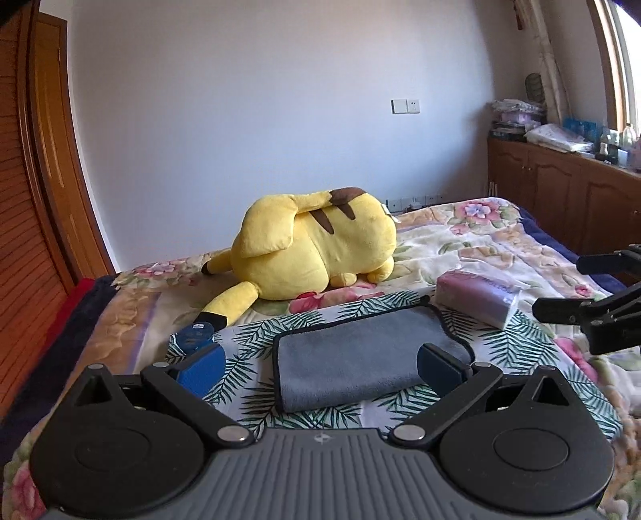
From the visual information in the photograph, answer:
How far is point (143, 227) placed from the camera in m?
1.54

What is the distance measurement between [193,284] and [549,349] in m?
0.85

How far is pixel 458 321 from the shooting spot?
0.50 metres

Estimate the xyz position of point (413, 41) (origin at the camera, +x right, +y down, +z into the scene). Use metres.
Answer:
(0.510, -1.350, 1.253)

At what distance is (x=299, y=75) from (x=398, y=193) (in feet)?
2.93

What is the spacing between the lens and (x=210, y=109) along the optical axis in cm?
131.2

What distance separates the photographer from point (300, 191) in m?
1.61

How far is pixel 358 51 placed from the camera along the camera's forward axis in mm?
1268

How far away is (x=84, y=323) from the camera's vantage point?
556mm

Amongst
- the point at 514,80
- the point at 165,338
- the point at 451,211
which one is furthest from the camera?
the point at 514,80

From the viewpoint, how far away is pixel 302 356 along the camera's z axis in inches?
18.33

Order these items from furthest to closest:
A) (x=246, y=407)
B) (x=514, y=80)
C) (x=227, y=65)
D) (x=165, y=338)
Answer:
1. (x=514, y=80)
2. (x=227, y=65)
3. (x=165, y=338)
4. (x=246, y=407)

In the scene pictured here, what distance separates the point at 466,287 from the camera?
495mm

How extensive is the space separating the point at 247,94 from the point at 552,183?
1653 millimetres

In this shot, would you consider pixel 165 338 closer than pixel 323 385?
No

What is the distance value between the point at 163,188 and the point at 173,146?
0.25m

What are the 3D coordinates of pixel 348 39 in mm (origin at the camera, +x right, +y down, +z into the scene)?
(131, -1288, 1226)

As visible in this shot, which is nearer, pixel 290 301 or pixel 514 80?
pixel 290 301

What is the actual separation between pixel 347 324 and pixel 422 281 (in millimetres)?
246

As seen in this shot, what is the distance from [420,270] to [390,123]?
116.1cm

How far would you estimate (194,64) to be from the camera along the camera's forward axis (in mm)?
1167

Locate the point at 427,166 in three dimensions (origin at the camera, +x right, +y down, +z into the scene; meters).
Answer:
(0.624, -0.668, 1.636)

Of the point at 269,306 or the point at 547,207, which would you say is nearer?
the point at 269,306
